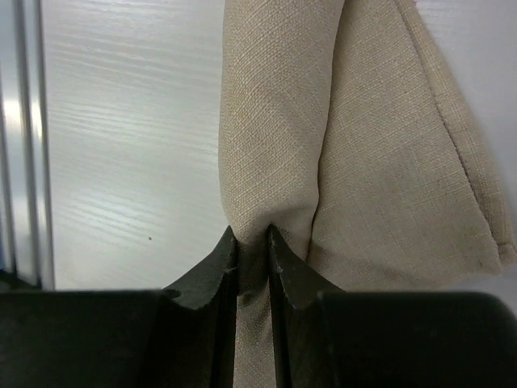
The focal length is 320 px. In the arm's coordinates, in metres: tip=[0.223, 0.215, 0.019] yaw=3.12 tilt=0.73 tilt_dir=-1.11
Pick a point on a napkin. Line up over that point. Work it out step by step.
Napkin: at (275, 145)
Going straight down, the gripper lands at: (262, 230)
Gap right in the image ~ 0.014 m
Gap up in the image ~ 0.044 m
Image right, in the arm's axes = (cos(yaw), sin(yaw)) = (cos(3.12), sin(3.12)) = (-1.000, 0.022)
Image up, in the arm's axes = (-sin(yaw), cos(yaw)) = (-0.022, -1.000)
Move = gap right * image right + gap up * image up = 0.014 * (-1.000, 0.022) + 0.044 * (-0.022, -1.000) = (-0.015, -0.044) m
Target = tip + move = (0.223, 0.215) + (-0.015, -0.044) = (0.208, 0.171) m
Length of the move = sqrt((-0.015)**2 + (-0.044)**2) = 0.046 m
Already lined up (within 0.02 m)? 0.046 >= 0.02, so no
